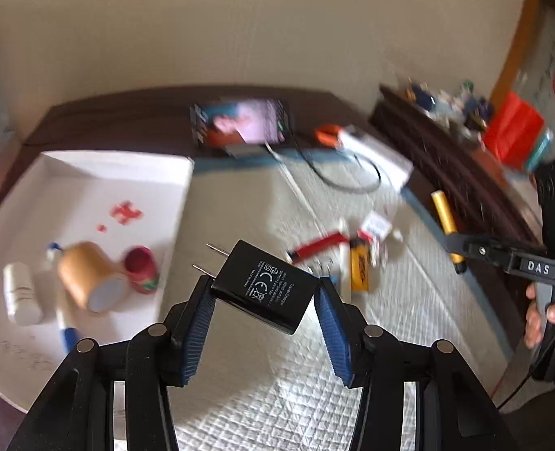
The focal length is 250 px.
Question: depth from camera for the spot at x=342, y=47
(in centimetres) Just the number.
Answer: 63.3

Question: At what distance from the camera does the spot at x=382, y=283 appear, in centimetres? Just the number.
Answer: 28.2

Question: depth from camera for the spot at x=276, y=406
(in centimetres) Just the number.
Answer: 17.4

